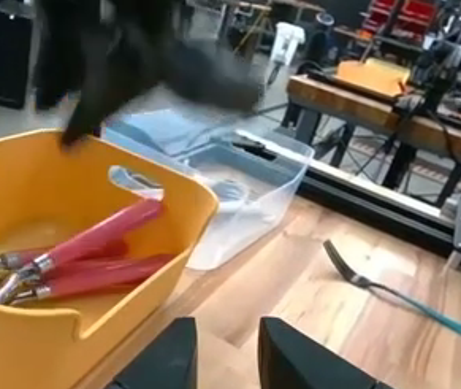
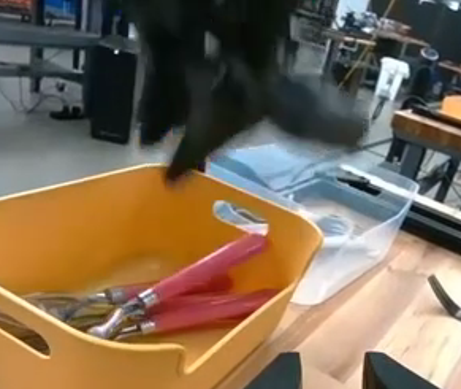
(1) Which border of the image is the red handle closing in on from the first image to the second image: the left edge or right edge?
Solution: right edge
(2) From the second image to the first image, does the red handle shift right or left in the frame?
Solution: left
